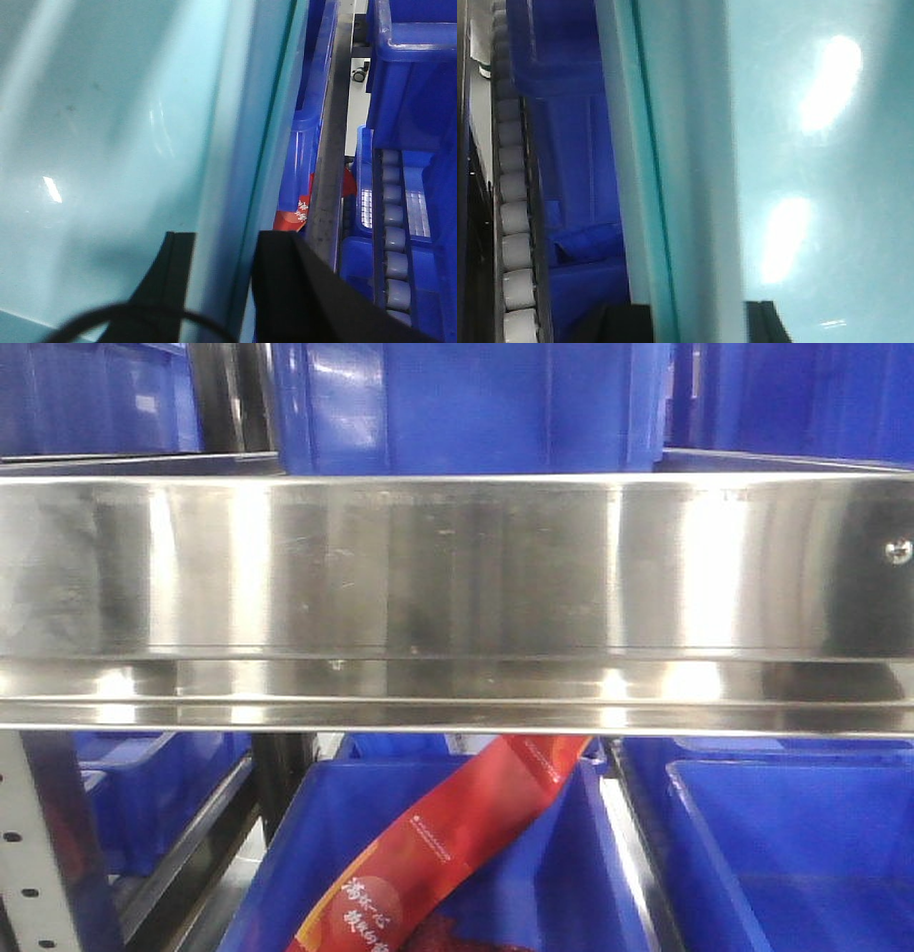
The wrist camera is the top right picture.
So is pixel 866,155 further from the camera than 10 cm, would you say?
yes
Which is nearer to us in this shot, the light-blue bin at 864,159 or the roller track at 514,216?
The light-blue bin is closer.
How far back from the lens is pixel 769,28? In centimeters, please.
About 19.6 cm.
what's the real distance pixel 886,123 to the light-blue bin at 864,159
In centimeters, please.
It comes to 1.6 cm.
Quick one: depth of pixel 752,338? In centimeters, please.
Close to 9.1 cm.
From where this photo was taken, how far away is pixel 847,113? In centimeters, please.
It's roughly 20.5 cm from the lens.
